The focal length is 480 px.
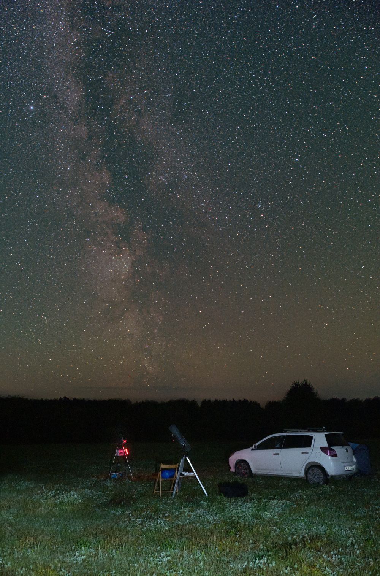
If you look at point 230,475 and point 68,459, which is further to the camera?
point 68,459

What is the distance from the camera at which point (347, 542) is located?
8.79 metres

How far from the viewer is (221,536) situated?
927cm

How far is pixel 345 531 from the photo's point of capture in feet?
31.4

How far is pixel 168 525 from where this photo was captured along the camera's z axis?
10.2m

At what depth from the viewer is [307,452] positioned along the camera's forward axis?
1720 centimetres

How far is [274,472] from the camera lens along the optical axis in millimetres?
18156

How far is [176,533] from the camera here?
953cm

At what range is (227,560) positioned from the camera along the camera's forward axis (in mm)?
7711

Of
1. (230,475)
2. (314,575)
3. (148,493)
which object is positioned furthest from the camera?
(230,475)

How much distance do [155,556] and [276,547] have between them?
7.21 ft

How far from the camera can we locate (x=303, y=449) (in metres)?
17.4

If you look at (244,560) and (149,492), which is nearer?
(244,560)

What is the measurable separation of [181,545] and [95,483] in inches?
371

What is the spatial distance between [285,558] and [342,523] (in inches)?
129

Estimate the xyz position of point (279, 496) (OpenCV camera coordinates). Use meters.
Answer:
(2.63, 6.14, 14.05)

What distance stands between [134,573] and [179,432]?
7.49m

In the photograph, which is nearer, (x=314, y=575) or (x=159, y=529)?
(x=314, y=575)

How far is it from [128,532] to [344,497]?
7383 millimetres

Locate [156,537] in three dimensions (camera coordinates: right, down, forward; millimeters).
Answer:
(-641, 4806, 9188)

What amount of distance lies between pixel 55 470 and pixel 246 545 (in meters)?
16.3

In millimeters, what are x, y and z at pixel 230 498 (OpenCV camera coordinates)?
(1144, 6005, 13594)

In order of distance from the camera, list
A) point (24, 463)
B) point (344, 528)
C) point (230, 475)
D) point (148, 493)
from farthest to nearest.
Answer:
1. point (24, 463)
2. point (230, 475)
3. point (148, 493)
4. point (344, 528)
